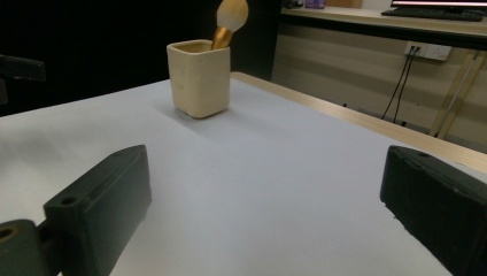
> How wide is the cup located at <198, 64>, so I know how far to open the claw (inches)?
Approximately 3.7 inches.
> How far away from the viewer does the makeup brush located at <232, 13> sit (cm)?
That's 36.1 centimeters.
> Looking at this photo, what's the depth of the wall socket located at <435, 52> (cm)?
I'd say 115.1 centimeters.
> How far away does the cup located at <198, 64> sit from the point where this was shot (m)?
Depth: 0.360 meters.
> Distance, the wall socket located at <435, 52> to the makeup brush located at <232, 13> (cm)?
About 122.6 centimeters.
